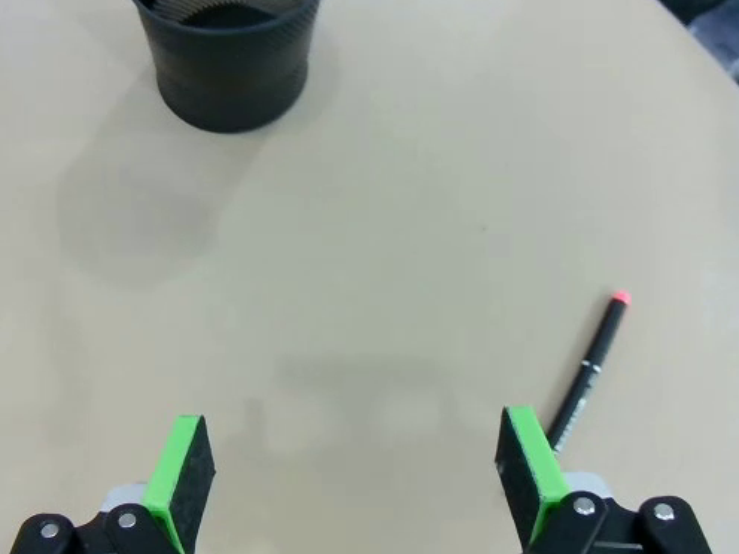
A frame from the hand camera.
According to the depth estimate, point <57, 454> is 22.8 centimeters from the camera.
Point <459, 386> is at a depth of 27.4 centimeters.
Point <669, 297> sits 31.0 centimeters from the camera.
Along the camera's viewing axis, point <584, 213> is 30.4 centimeters out.
